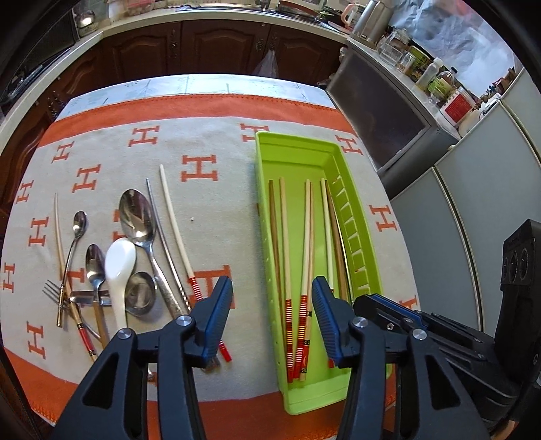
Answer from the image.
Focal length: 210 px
The camera sees the surface at column 235, row 88 at a depth of 35.2 cm.
The camera's distance to the surface at column 156, row 310 comes out to 17.5 cm.
Ranking the surface at column 292, row 325 and the surface at column 352, row 203 by depth, the farther comes out as the surface at column 352, row 203.
Of the surface at column 360, row 220 and the surface at column 263, row 333, the more distant from the viewpoint is the surface at column 360, row 220.
The Euclidean distance from the surface at column 352, row 203 to the surface at column 163, row 177 measures 23.6 cm.
From where the picture was taken, the surface at column 163, row 177 is about 23.0 cm away.
